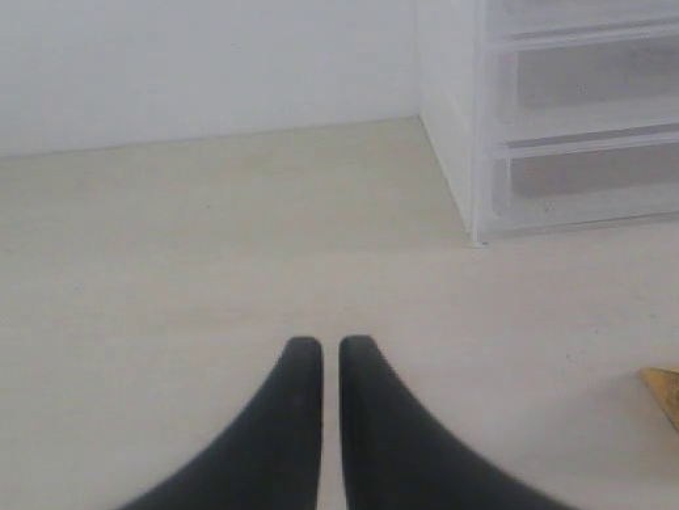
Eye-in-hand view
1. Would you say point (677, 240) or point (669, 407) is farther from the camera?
point (677, 240)
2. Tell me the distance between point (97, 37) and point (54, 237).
20.6 cm
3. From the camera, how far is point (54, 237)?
53.6 cm
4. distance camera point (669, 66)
40.9 cm
